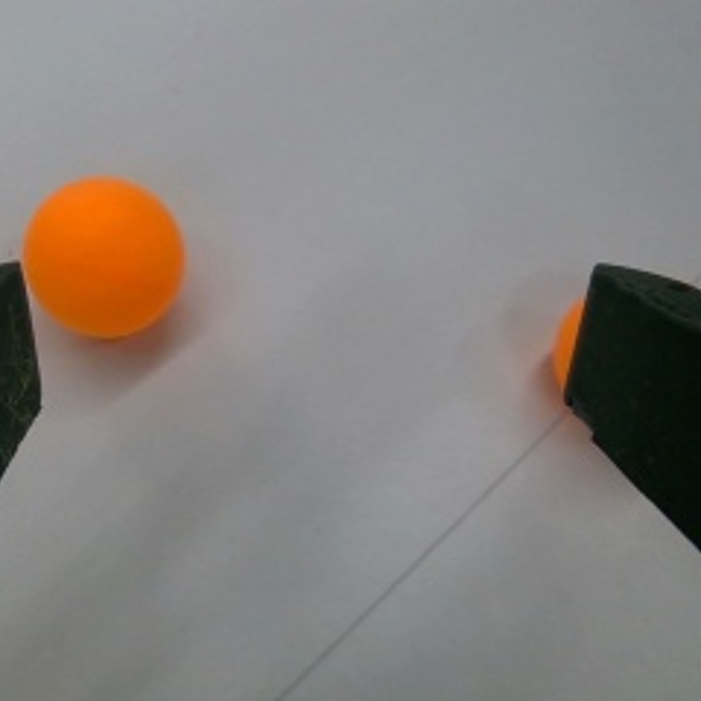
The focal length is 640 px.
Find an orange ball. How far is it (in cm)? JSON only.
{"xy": [100, 246], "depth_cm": 14.6}
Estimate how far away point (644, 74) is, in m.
0.240
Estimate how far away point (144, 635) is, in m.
0.139
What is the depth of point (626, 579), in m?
0.153
